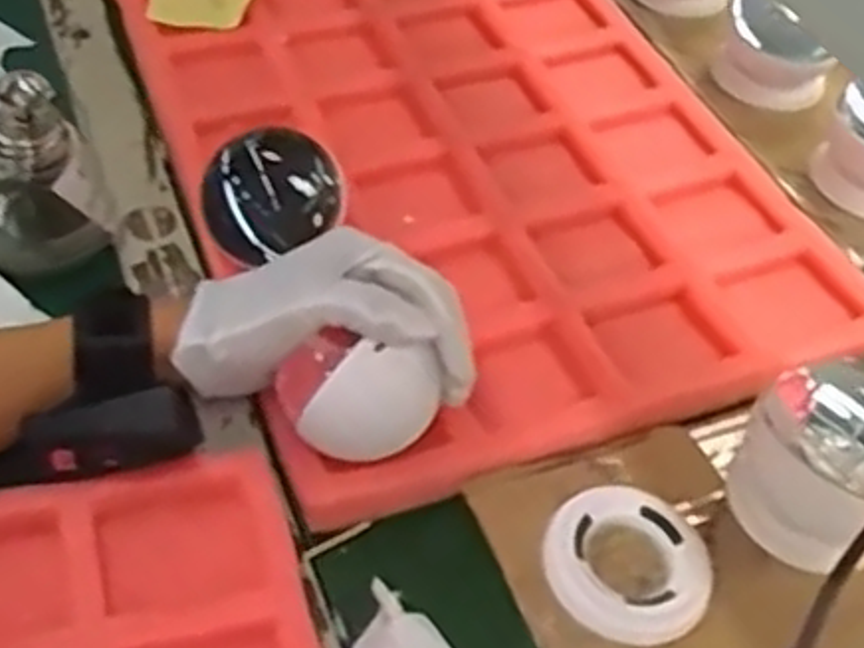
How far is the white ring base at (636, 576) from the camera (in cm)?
50.9
